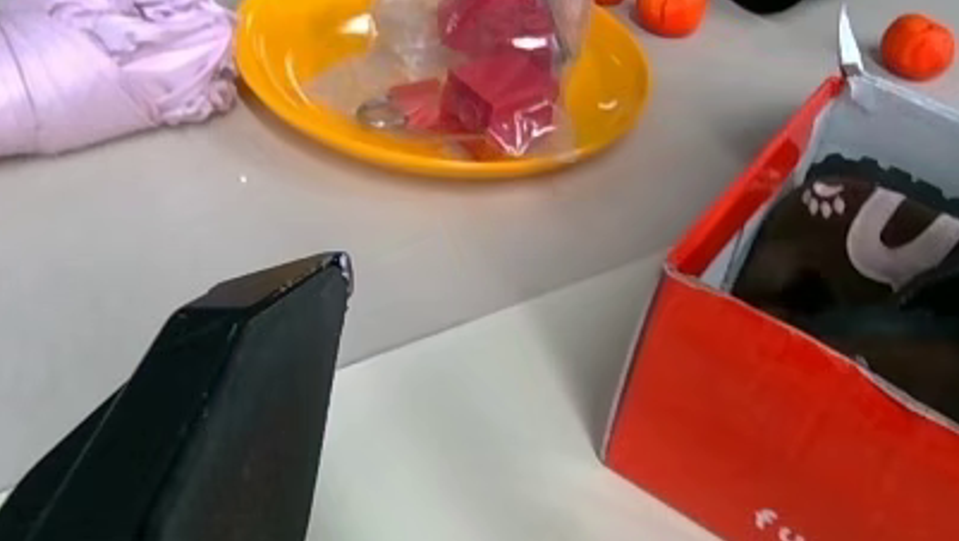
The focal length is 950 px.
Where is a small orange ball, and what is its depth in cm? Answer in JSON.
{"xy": [917, 49], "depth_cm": 54.7}
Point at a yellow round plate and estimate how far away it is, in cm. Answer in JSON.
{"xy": [307, 17], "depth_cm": 45.1}
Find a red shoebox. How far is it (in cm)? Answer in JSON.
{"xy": [747, 424], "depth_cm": 25.4}
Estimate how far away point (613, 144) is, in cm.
44.2
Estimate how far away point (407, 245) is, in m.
0.363
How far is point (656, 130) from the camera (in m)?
0.458
